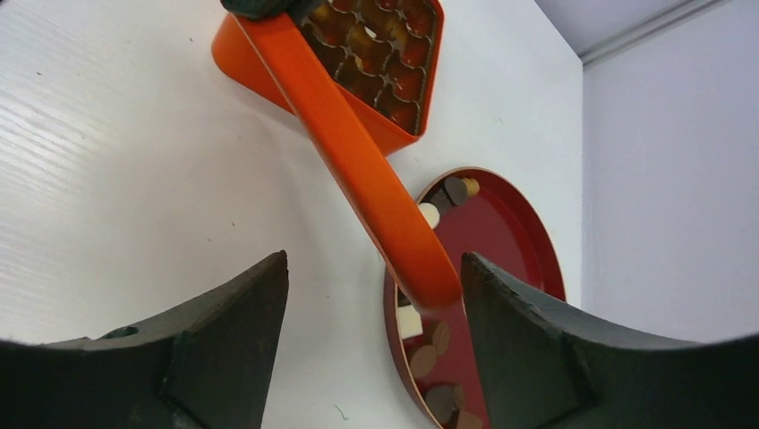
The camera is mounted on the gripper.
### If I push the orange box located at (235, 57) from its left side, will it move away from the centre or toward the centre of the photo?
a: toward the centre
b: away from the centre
a

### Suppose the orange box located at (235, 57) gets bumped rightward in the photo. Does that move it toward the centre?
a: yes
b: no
a

